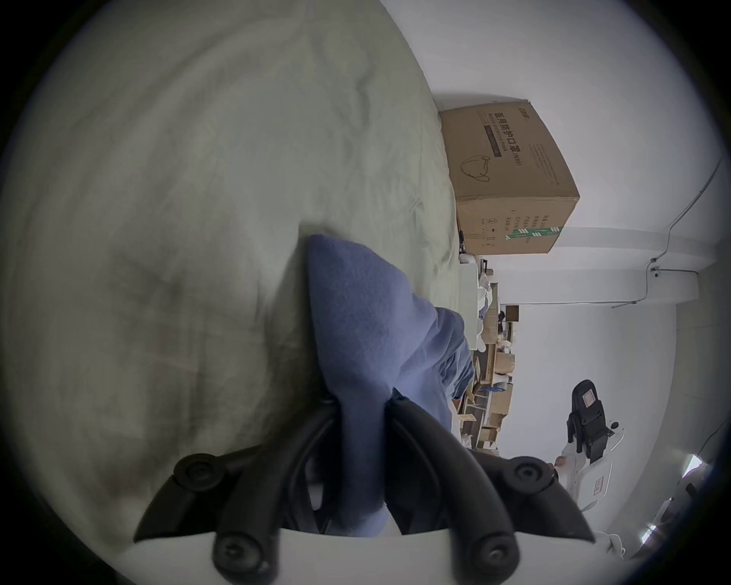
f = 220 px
1. What's the z-distance of the spot at pixel <516, 280> from the camera?
2498 mm
2. camera distance: the spot at pixel <305, 331> less than the spot at pixel <509, 441>? True or false?
true
3. What's the extra depth of the spot at pixel <549, 247> beyond the spot at pixel <499, 208>?
173 mm
